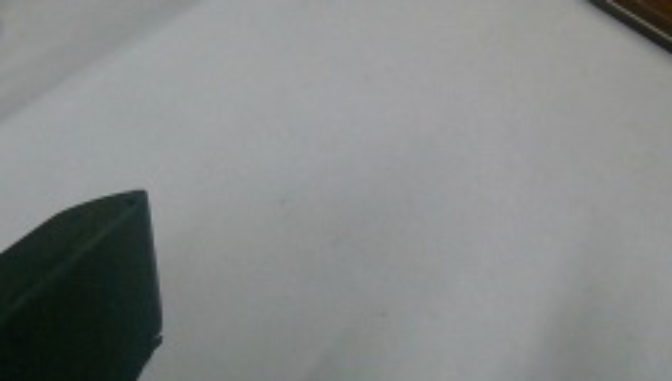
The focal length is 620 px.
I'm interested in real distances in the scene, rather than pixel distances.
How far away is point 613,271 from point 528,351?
33mm

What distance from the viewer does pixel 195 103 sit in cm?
18.3

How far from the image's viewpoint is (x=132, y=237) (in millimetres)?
81

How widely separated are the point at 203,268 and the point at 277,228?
20 mm

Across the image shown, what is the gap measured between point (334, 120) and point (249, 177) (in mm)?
31

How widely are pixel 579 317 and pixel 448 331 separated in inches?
1.27

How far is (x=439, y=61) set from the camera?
196 millimetres

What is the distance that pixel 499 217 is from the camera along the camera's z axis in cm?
16.0

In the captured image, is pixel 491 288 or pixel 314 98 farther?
pixel 314 98

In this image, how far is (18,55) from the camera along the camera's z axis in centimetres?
19.4

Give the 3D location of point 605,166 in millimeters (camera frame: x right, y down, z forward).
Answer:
(77, -7, 171)

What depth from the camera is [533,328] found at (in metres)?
0.14

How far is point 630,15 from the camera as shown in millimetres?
203

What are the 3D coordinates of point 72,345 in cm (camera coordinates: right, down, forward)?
(-2.8, 1.7, 7.0)

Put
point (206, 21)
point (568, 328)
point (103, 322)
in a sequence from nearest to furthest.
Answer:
point (103, 322)
point (568, 328)
point (206, 21)

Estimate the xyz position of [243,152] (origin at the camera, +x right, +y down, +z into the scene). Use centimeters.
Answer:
(-2.5, -1.1, 17.2)

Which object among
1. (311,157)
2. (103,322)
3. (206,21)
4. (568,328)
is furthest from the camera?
(206,21)

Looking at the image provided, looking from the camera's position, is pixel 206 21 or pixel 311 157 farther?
pixel 206 21

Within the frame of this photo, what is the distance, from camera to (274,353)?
139mm

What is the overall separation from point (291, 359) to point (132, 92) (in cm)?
9.5

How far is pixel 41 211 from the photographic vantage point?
0.16 m
